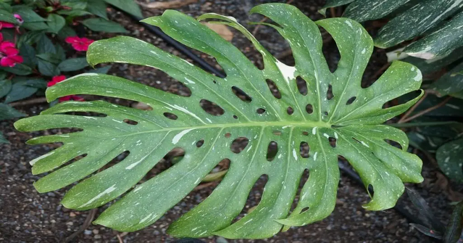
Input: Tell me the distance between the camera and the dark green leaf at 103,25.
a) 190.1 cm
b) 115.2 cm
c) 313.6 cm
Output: b) 115.2 cm
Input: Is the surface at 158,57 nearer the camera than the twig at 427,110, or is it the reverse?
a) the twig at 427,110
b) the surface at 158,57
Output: b) the surface at 158,57
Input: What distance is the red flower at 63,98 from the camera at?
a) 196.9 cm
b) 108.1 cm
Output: b) 108.1 cm
